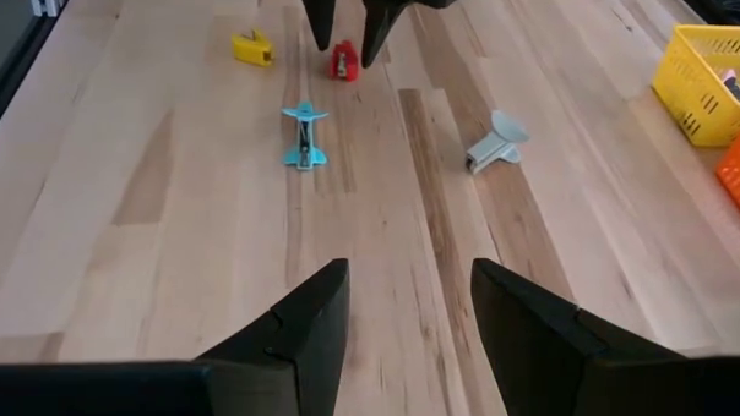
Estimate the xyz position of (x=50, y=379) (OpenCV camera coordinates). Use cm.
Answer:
(-2.8, 1.5, 3.6)

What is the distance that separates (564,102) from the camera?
14.54 inches

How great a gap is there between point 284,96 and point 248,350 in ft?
1.038

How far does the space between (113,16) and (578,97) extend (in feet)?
1.531

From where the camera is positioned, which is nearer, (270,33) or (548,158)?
(548,158)

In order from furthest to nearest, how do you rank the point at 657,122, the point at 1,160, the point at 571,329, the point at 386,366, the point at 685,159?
the point at 657,122 → the point at 685,159 → the point at 1,160 → the point at 386,366 → the point at 571,329

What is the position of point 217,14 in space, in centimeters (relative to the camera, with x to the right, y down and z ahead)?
(-15.8, -20.1, 41.1)

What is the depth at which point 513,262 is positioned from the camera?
0.270 m

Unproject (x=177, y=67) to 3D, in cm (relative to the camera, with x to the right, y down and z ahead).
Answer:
(-17.5, -12.7, 36.0)

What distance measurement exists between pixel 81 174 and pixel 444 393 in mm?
289

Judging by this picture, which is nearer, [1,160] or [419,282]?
[419,282]

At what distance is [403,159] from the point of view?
0.316 m

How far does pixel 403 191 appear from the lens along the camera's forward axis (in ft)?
0.978

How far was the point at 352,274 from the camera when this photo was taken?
25.8 cm

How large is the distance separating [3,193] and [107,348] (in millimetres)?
146

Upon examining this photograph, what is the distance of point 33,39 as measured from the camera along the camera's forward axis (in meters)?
0.373

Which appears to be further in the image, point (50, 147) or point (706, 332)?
point (50, 147)

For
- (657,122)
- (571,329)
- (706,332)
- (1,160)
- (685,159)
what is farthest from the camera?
(657,122)

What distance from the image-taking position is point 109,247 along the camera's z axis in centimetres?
25.8

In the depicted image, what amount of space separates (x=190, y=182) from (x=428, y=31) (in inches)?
11.32

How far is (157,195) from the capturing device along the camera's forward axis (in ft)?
0.927

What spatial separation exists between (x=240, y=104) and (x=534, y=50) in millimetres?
305

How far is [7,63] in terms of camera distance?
35.2 cm
